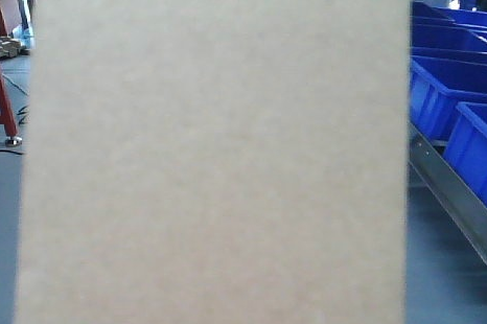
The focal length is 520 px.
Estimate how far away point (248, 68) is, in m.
0.073
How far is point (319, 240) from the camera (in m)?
0.072
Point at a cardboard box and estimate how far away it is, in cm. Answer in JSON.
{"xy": [213, 250], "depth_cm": 7.1}
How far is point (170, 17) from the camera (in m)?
0.073
